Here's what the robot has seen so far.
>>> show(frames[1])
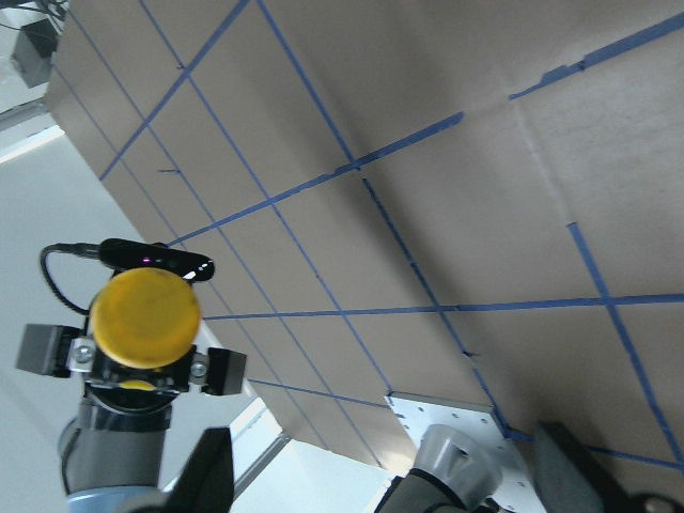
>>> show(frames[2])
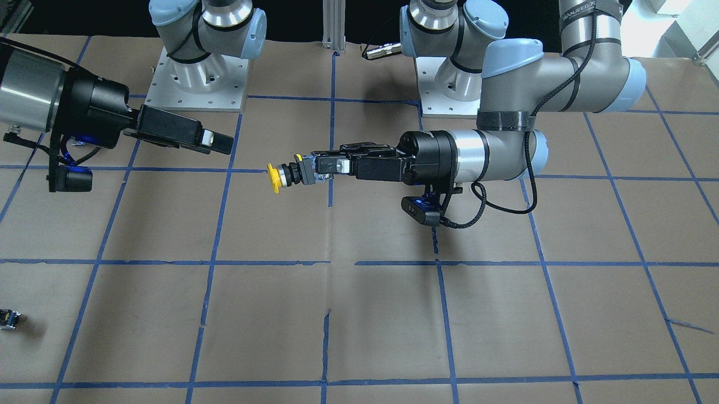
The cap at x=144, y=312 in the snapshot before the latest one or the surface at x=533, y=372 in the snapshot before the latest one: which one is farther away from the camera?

surface at x=533, y=372 in the snapshot before the latest one

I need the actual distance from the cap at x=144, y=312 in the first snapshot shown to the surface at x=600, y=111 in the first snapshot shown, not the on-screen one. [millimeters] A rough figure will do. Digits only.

391

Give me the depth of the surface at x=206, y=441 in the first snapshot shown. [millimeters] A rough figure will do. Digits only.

135

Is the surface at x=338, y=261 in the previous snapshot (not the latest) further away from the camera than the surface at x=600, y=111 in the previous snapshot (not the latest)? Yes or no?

Yes.

